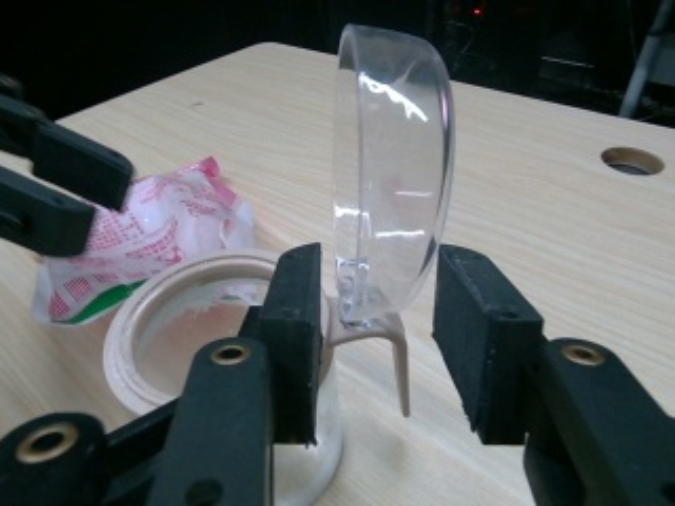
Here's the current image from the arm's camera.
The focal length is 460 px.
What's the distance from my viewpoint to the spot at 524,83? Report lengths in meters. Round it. 1.60 meters.
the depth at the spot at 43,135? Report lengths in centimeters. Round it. 18 centimeters.
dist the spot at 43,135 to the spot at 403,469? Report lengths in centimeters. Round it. It's about 21 centimeters.
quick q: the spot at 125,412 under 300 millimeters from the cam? Yes.
